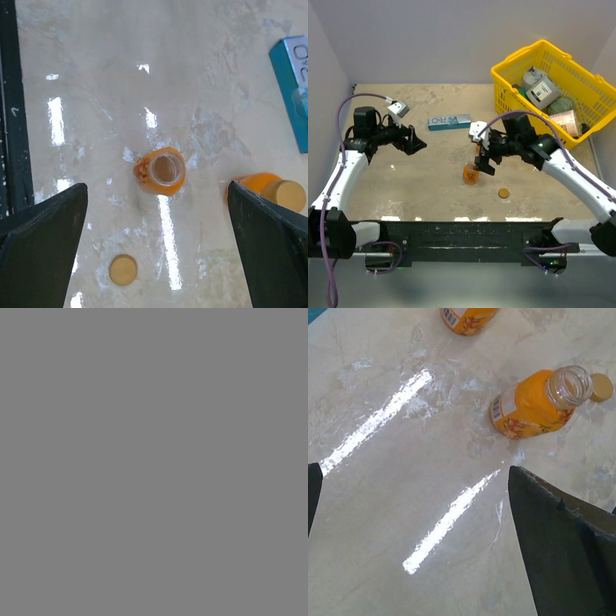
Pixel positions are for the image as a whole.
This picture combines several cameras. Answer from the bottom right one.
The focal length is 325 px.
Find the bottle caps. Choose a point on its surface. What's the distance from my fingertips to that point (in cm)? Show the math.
Where the fingertips would meet: pixel (412, 473), depth ≈ 14.8 cm
Bottle caps: pixel (601, 388), depth ≈ 43.9 cm
Forward = object depth − fingertip depth = 43.9 − 14.8 = 29.1 cm
Right of the fingertips ≈ 24.1 cm
Down from the fingertips ≈ -6.7 cm
Straight-line distance = √(forward² + right² + down²) = √(29.1² + 24.1² + (-6.7)²) = 38.4 cm
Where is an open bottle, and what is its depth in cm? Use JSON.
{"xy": [535, 401], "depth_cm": 31.5}
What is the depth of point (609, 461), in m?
0.425
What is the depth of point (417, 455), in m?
0.351
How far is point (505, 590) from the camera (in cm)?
34.0
